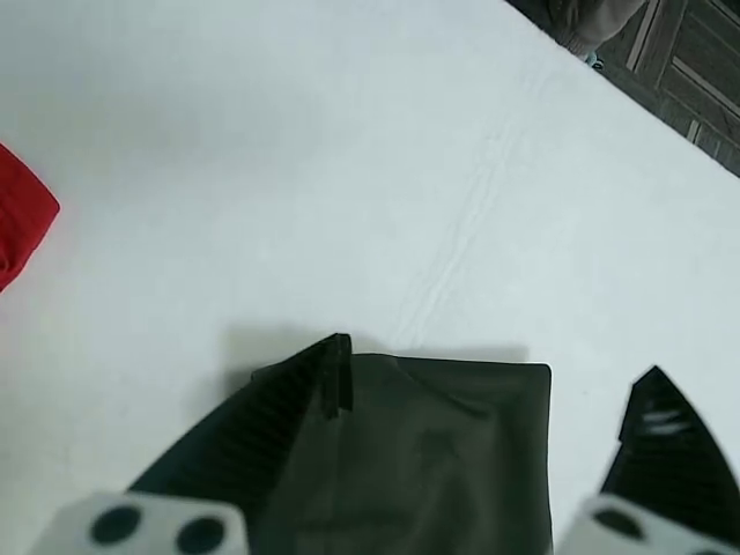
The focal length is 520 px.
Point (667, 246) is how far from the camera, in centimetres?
31.1 cm
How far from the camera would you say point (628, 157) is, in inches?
12.0 in
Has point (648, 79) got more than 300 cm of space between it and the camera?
no
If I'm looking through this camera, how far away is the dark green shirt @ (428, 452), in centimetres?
23.5 cm
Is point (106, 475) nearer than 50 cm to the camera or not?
yes
